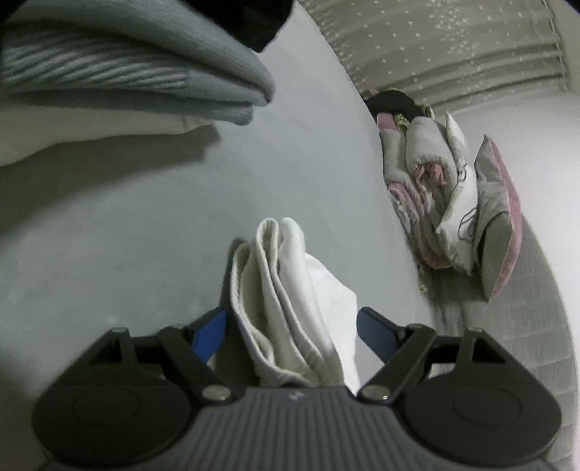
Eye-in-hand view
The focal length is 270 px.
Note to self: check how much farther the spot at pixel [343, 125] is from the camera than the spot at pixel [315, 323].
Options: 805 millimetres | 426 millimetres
426 millimetres
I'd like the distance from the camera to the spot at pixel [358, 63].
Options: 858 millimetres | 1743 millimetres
1743 millimetres
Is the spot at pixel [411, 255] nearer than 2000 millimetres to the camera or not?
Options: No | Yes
Yes
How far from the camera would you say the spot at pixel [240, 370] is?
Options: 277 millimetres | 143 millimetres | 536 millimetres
143 millimetres
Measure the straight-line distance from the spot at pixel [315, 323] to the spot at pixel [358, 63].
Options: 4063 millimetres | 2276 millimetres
2276 millimetres
